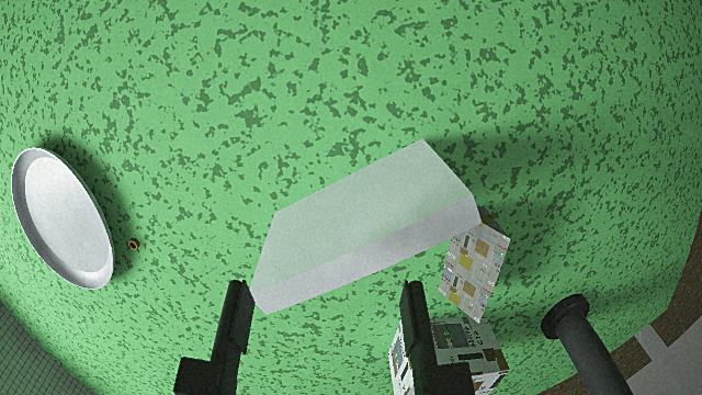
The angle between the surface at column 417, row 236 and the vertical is 90°.
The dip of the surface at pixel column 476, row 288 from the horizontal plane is 60°.
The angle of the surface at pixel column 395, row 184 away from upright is 0°.
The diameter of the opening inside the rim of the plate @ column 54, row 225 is 20.6 cm.
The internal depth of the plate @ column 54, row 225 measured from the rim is 1.6 cm.
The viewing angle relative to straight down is 27°.
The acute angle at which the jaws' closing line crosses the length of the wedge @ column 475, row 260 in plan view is 89°.
